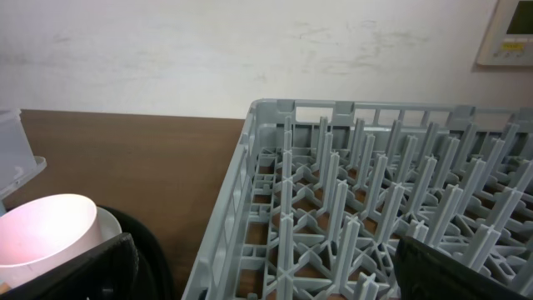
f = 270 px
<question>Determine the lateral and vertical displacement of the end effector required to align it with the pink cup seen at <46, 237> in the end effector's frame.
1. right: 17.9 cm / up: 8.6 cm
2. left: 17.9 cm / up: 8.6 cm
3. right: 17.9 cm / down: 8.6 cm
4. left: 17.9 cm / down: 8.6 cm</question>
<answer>4. left: 17.9 cm / down: 8.6 cm</answer>
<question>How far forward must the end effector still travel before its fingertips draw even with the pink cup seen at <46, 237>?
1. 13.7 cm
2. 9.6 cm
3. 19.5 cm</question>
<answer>2. 9.6 cm</answer>
